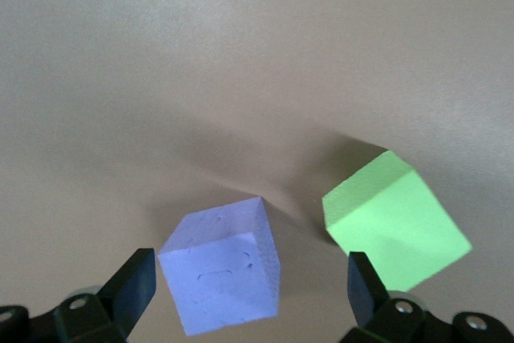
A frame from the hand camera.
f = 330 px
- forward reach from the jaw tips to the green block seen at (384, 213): 2.2 cm
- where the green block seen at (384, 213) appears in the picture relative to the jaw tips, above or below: Above
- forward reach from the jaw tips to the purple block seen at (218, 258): 3.1 cm
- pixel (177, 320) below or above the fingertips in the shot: Below
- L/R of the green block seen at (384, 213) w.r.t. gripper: Right
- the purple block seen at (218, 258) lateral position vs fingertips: 2.3 cm to the left
